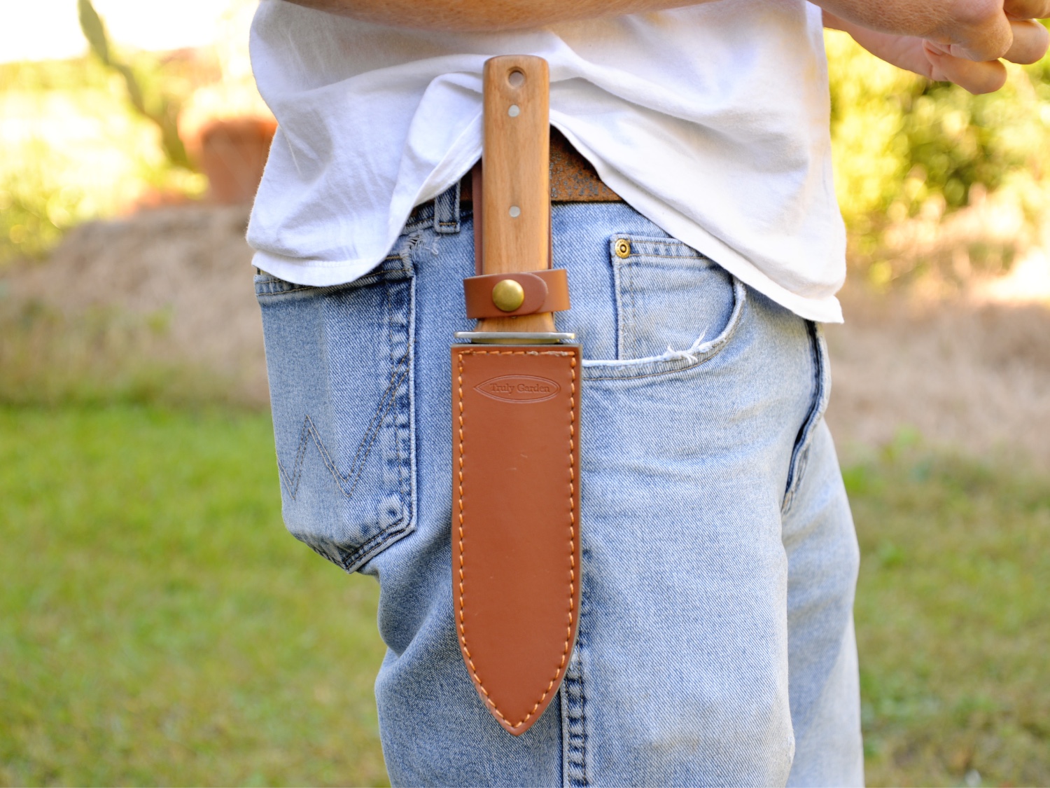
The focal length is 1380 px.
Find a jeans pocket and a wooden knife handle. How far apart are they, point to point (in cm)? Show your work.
Jeans pocket: pixel (344, 409), depth ≈ 69.9 cm
Wooden knife handle: pixel (516, 176), depth ≈ 66.2 cm
Gap in the image plane ≈ 14.2 cm
Depth gap = 69.9 - 66.2 = 3.7 cm
Total distance = sqrt(gap in the image plane^2 + depth gap^2) = sqrt(14.2^2 + 3.7^2) = 14.7 cm
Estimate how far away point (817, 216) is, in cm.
74.8
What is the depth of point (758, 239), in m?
0.71
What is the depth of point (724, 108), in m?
0.69
